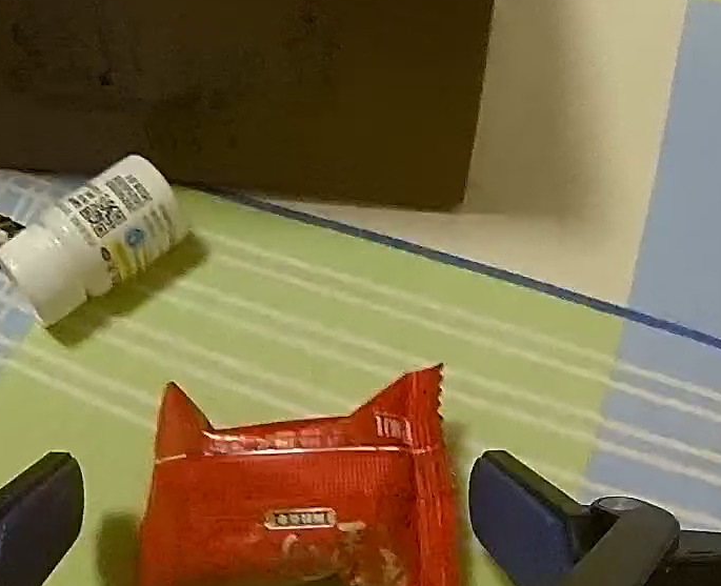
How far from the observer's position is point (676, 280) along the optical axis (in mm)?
205

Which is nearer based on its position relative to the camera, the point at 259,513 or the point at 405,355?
the point at 259,513

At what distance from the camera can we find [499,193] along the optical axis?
221 millimetres

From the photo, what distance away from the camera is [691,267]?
0.21 meters

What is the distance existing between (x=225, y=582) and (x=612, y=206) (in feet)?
0.48

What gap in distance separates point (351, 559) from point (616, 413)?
7.6 centimetres

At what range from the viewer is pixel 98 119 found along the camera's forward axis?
0.20 meters

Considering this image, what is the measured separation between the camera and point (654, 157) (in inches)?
9.10

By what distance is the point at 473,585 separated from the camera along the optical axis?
0.16m

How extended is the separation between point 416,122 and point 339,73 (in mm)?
23

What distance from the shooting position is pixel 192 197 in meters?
0.22

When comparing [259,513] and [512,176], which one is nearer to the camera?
[259,513]

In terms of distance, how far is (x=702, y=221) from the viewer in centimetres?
21.7

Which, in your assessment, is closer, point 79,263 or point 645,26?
point 79,263

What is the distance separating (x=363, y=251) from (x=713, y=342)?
0.10 meters

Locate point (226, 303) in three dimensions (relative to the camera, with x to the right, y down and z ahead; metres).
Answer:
(-0.034, 0.003, 0.200)

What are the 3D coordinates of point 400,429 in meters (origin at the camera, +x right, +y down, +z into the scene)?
(0.008, 0.025, 0.146)

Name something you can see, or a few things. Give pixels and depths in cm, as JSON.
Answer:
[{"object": "brown box", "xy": [81, 8], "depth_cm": 16.8}, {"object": "white bottle", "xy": [102, 240], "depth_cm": 18.3}, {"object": "tablecloth", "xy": [691, 198], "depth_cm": 22.1}, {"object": "red snack packet", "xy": [303, 512], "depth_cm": 14.5}]
